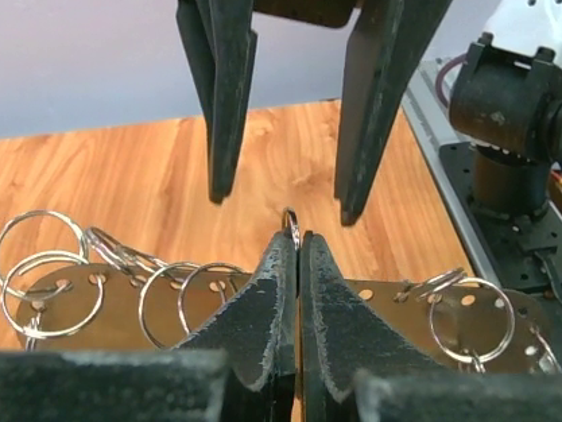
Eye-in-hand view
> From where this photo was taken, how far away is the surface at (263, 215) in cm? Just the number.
54.1
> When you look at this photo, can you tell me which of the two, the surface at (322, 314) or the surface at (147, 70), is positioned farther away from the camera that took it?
surface at (147, 70)
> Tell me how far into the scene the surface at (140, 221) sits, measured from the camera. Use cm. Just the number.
55.4
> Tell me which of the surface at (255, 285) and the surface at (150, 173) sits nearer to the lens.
surface at (255, 285)
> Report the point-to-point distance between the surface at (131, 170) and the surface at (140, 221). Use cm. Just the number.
9.1
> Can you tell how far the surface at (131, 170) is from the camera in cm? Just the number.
62.3
